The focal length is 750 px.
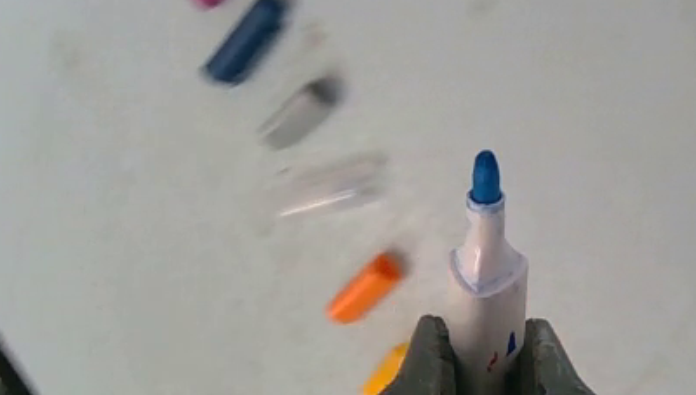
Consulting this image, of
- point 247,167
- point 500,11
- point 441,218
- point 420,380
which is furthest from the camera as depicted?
point 247,167

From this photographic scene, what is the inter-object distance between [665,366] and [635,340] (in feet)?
0.04

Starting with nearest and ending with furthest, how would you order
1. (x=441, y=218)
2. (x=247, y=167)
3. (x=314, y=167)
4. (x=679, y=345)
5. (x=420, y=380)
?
(x=420, y=380)
(x=679, y=345)
(x=441, y=218)
(x=314, y=167)
(x=247, y=167)

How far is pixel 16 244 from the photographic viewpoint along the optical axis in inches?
16.74

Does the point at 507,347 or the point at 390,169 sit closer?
the point at 507,347

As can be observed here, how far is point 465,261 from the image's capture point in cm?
10.9

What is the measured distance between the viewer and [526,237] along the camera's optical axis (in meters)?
0.24

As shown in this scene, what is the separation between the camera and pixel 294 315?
0.31m

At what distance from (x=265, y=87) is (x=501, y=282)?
20.9 centimetres

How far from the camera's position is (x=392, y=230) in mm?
273

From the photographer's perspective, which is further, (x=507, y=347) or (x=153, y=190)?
(x=153, y=190)

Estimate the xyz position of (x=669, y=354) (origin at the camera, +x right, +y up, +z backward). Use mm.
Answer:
(97, -48, -213)

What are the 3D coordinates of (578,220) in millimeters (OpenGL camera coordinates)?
(72, -7, -227)

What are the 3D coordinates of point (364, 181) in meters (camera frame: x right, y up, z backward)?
(0.007, 0.005, -0.278)

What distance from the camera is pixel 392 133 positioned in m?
0.27

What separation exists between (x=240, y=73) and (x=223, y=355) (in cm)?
12.1

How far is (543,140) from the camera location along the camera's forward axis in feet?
0.76

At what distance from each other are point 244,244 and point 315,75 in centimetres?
7.8

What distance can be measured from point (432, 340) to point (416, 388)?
0.03 metres

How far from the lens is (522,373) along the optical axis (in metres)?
0.11

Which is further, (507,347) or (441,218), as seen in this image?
(441,218)

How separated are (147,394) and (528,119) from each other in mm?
237

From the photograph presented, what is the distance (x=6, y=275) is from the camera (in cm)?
43.5
